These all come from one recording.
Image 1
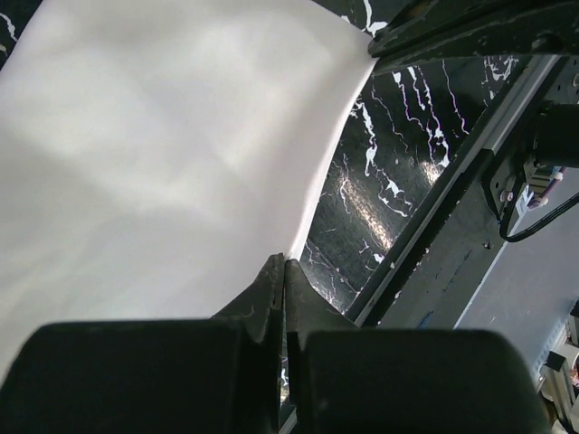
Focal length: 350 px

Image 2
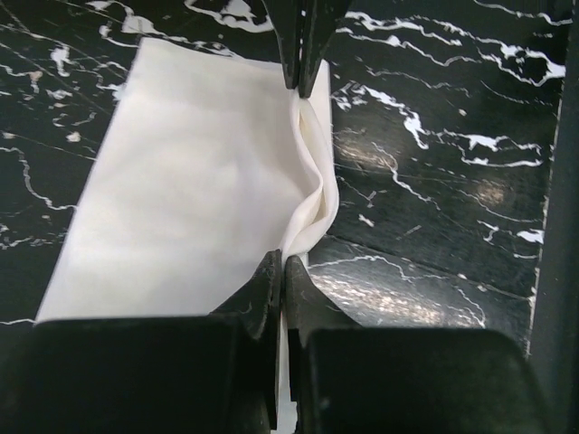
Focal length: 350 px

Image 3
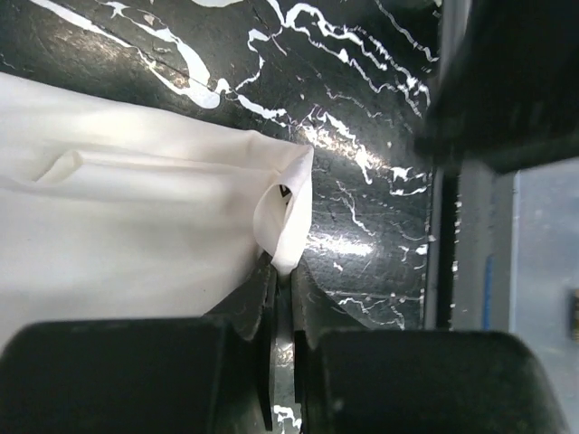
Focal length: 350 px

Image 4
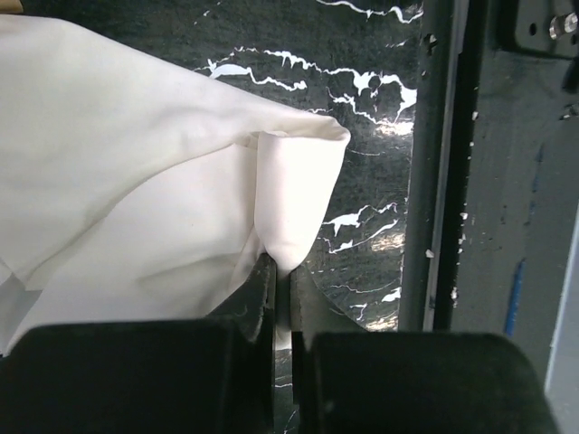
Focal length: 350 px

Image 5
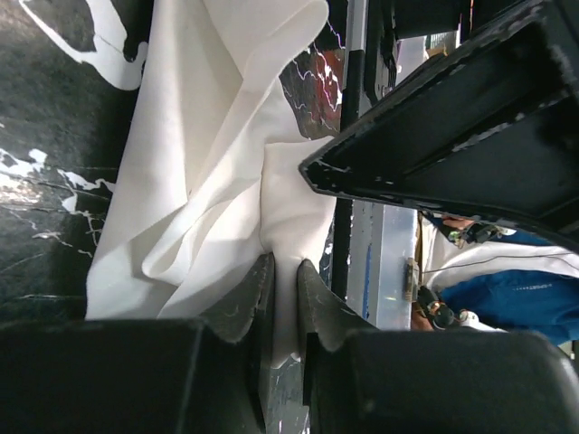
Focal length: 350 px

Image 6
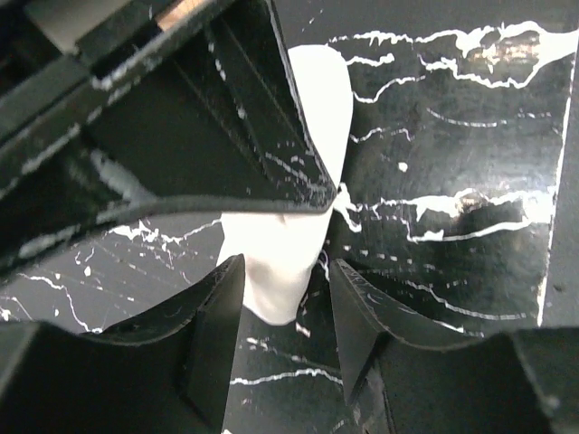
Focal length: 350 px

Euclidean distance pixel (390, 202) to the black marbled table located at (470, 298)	4.8 cm
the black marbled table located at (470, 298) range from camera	13.3 cm
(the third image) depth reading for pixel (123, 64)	11.7 cm
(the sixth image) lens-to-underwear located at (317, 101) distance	15.6 cm
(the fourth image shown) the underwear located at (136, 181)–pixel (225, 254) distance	4.3 cm
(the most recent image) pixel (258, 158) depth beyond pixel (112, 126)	3.6 cm
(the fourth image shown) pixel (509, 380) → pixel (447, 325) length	21.6 cm
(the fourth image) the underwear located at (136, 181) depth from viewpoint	12.3 cm
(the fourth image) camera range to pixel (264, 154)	12.3 cm
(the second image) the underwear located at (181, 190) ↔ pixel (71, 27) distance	13.1 cm
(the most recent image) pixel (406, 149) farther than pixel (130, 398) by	9.3 cm
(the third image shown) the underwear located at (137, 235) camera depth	11.5 cm
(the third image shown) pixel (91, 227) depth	10.7 cm
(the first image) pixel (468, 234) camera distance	35.2 cm
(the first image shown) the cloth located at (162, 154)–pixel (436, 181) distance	23.7 cm
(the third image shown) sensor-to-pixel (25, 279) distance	9.6 cm
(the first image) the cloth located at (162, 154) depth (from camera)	15.5 cm
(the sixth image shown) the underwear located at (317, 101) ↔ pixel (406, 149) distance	4.4 cm
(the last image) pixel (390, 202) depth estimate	14.9 cm
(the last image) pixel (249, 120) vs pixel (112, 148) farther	Pixel (249, 120)
